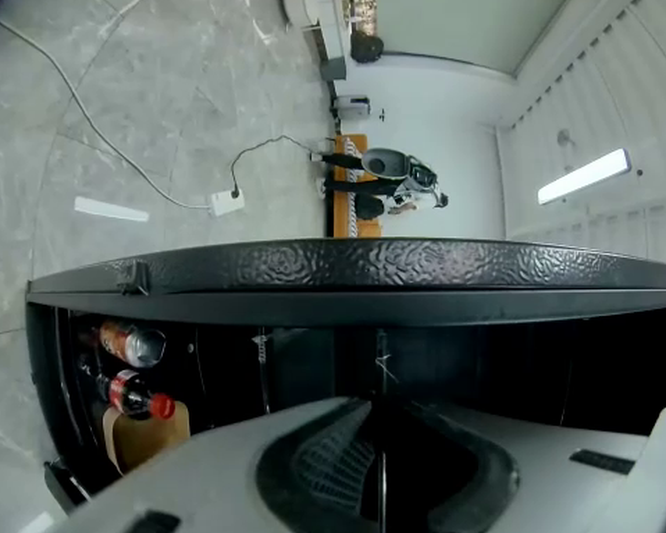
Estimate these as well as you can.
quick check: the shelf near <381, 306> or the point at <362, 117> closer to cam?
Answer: The shelf near <381, 306> is closest.
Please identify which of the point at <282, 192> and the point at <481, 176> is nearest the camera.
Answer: Pretty sure it's the point at <282, 192>.
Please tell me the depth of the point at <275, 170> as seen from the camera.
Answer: About 1.39 meters.
